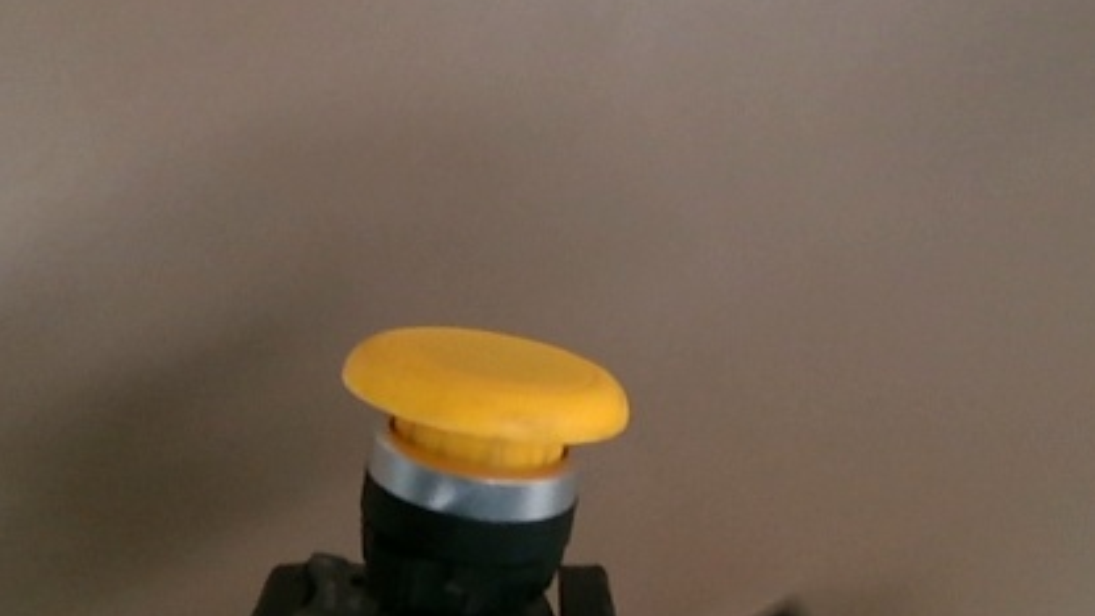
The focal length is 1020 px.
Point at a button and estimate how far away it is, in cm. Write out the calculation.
Location: (480, 401)
Opposite edges: (349, 391), (627, 413)
Apparent span = sqrt((627 - 349)^2 + (413 - 391)^2) = 279 px
Actual span: about 3.9 cm
Distance from the camera = focal length * actual span / apparent span = 1020 * 3.9 / 279 = 14.3 cm
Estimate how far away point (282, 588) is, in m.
0.150
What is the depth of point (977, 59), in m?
0.425
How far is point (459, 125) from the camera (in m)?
0.426
